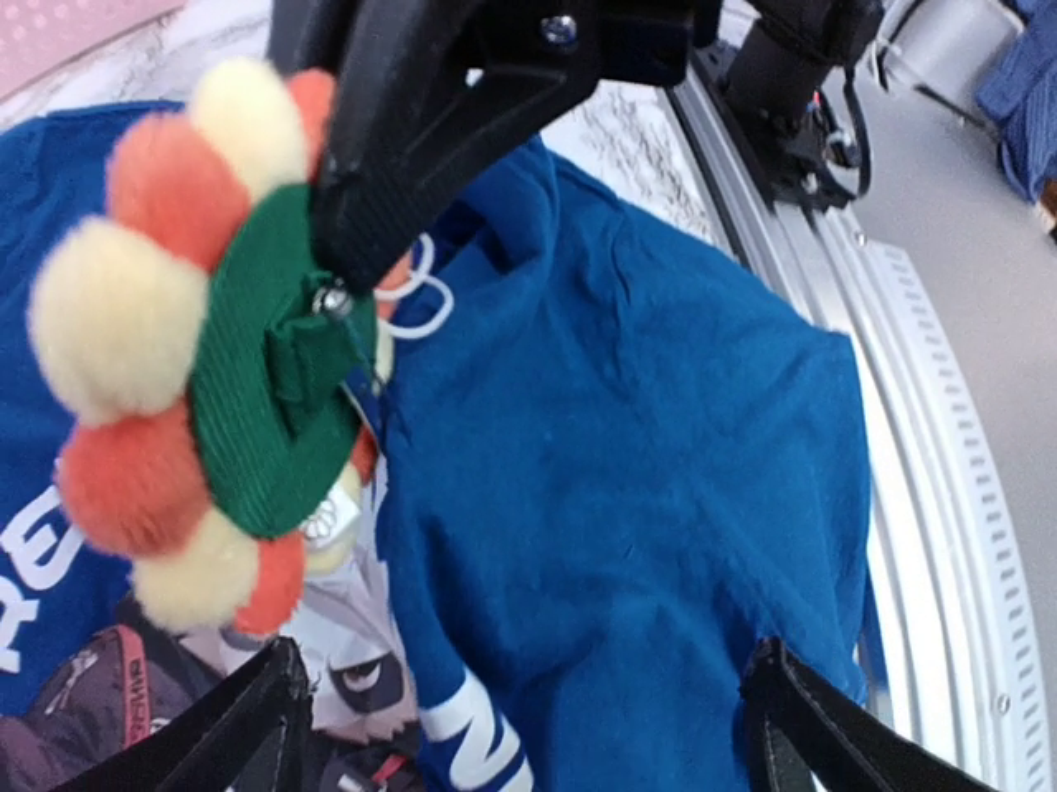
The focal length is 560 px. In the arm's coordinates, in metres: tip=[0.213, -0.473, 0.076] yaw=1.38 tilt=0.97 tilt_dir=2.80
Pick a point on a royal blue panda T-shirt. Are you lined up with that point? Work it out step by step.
Royal blue panda T-shirt: pixel (60, 589)
Where the gripper would land if it went straight down: (483, 677)
Offset right in the picture ≈ -0.132 m
Offset up in the picture ≈ 0.007 m
Picture right, in the arm's axes = (cos(yaw), sin(yaw)) = (cos(1.38), sin(1.38)) = (0.190, 0.982)
Picture up, in the arm's axes = (-sin(yaw), cos(yaw)) = (-0.982, 0.190)
Move = offset right × picture right + offset up × picture up = -0.132 × (0.190, 0.982) + 0.007 × (-0.982, 0.190) = (-0.032, -0.128) m
Goal = tip + move = (0.213, -0.473) + (-0.032, -0.128) = (0.181, -0.601) m
Distance to move = √((-0.032)² + (-0.128)²) = 0.132 m
Lined up (within 0.02 m)? 0.132 ≥ 0.02, so no
